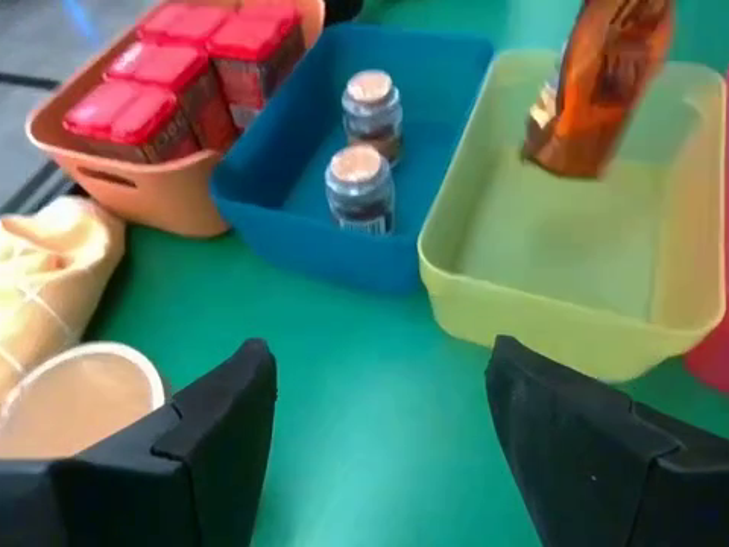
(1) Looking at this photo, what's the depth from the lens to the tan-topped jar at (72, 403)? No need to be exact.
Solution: It's 0.17 m away.
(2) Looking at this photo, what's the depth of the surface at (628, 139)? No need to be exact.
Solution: It's 0.34 m away.
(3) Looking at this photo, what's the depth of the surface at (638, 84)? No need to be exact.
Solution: It's 0.24 m away.
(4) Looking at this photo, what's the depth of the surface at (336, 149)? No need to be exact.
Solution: It's 0.39 m away.
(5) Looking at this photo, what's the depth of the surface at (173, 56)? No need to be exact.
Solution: It's 0.33 m away.
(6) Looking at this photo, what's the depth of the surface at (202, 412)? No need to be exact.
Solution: It's 0.07 m away.
